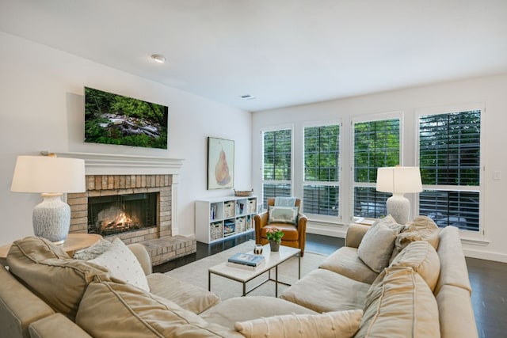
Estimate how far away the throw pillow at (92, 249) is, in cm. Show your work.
Edges: (75, 259), (110, 240)
Real size ≈ 22.3 cm
Size in pixels = √((110 − 75)² + (259 − 240)²) = 40 px
Focal length ≈ 270 px
Distance from the camera = focal length × real size ÷ size in pixels = 270 × 22.3 ÷ 40 = 150.5 cm
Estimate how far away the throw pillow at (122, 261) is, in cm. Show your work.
Edges: (95, 257), (149, 291)
Real size ≈ 34.9 cm
Size in pixels = √((149 − 95)² + (291 − 257)²) = 64 px
Distance from the camera = focal length × real size ÷ size in pixels = 270 × 34.9 ÷ 64 = 147.2 cm
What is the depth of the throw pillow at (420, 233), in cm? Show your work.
Edges: (395, 240), (439, 240)
Real size ≈ 33.3 cm
Size in pixels = 439 − 395 = 44 px
Distance from the camera = focal length × real size ÷ size in pixels = 270 × 33.3 ÷ 44 = 204.3 cm
